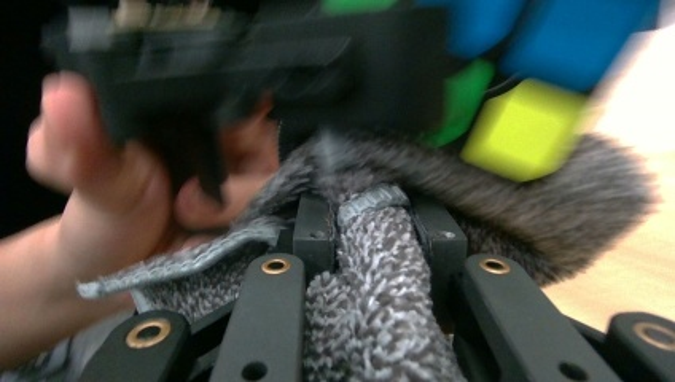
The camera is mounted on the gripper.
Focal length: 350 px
> Depth order question: does the cloth at <374, 263> come after pixel <311, 167> going away from the camera? Yes or no?
no
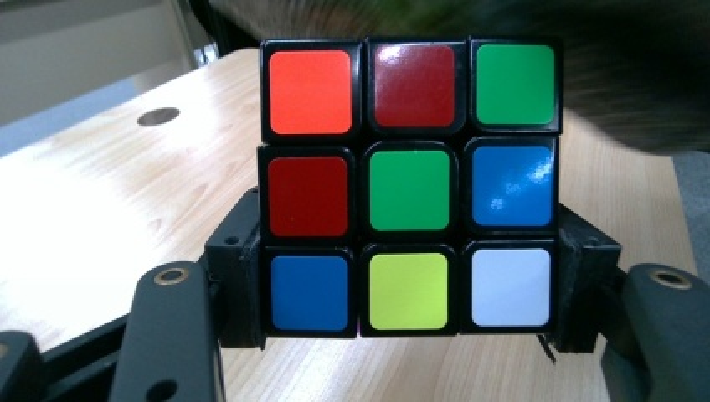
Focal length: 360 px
> Depth order question: does the cube at <411, 191> come after pixel <133, 57> going away from the camera? Yes or no?
no
